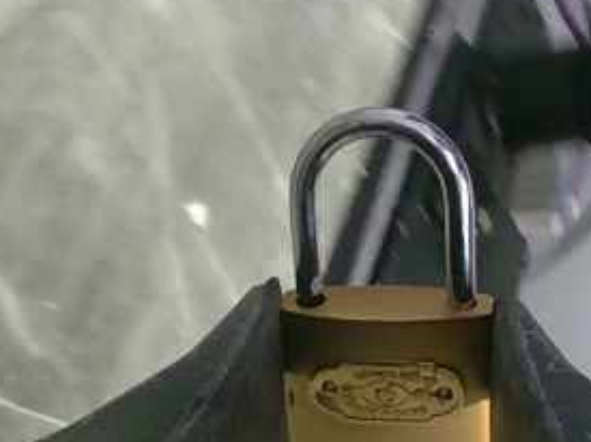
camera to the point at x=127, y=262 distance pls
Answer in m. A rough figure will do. 0.31 metres
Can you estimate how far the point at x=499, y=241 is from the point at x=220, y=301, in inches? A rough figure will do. 9 inches
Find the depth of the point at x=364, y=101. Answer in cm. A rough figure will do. 42 centimetres
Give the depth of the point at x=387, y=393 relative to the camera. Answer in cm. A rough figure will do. 14 centimetres
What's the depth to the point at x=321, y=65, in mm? 393 millimetres
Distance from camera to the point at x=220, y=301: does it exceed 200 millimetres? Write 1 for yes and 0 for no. 1
